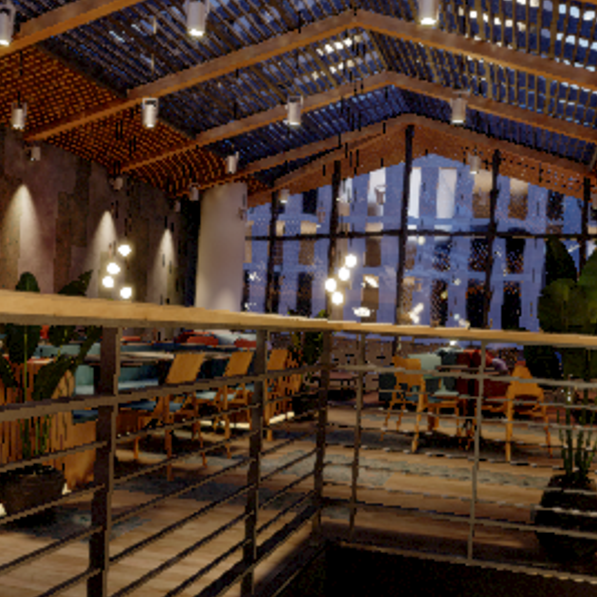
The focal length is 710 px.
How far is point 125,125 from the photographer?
13.9 m

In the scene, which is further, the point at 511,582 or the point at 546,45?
the point at 546,45

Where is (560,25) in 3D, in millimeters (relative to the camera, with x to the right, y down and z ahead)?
(3563, -3660, 9663)

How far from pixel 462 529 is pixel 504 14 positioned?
26.3ft

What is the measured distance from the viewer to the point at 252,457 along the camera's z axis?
261 cm

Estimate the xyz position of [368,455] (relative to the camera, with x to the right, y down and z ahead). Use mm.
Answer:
(630, 1389, 6149)

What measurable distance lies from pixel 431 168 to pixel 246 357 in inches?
1431

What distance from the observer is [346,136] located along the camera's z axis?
16991 mm

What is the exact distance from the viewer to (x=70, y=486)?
447 centimetres

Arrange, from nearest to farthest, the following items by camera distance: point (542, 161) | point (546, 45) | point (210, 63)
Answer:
point (546, 45) → point (210, 63) → point (542, 161)

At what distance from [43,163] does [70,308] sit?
43.6 feet

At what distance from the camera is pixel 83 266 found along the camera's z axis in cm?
1508

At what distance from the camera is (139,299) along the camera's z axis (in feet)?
56.5

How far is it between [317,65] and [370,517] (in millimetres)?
10990

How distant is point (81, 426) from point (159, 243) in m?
13.8

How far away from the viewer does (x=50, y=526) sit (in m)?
3.66

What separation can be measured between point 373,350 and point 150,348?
138 ft

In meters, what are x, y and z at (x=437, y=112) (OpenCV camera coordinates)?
(3.23, -4.20, 16.39)

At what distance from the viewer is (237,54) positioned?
39.5 feet

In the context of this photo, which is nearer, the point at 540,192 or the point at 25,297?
the point at 25,297

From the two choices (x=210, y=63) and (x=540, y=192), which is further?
(x=540, y=192)

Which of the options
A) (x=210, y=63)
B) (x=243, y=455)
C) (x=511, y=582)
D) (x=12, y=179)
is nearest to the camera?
(x=511, y=582)

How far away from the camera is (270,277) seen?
64.9ft
